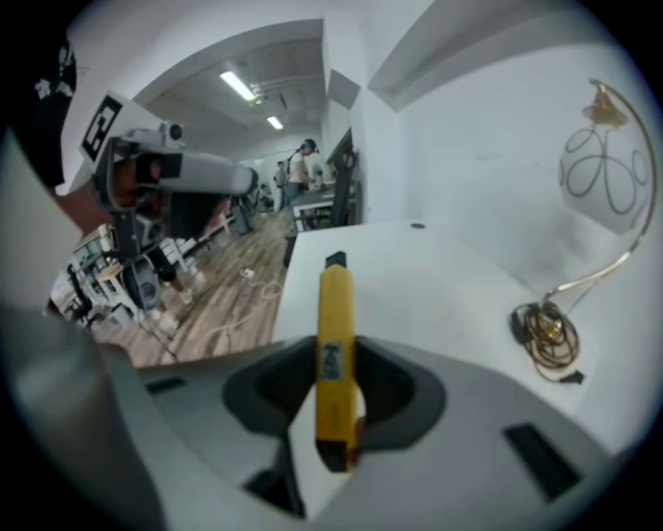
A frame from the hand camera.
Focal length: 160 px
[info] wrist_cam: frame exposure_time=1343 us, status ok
How far do you reckon the knife at pixel (334, 327) is from the white table at pixel (414, 273)?
33.2 cm.
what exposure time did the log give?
the log gives an exposure time of 1343 us.
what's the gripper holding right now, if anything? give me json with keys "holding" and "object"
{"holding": true, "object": "long yellow tool with black ends, looks like a utility knife"}
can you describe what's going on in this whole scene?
it's a fisheye view over a gripper in a white-walled room, with a white table in front and a curved brass-coloured lamp on the right. off to the left there's a wood-look floor with cables and clutter on it. a person in a cap is standing further back under the ceiling lights.
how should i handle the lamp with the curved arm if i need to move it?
hold it steady by its metal arm, keep its shade from getting bumped, and bring the coiled cord along so it doesn't snag.
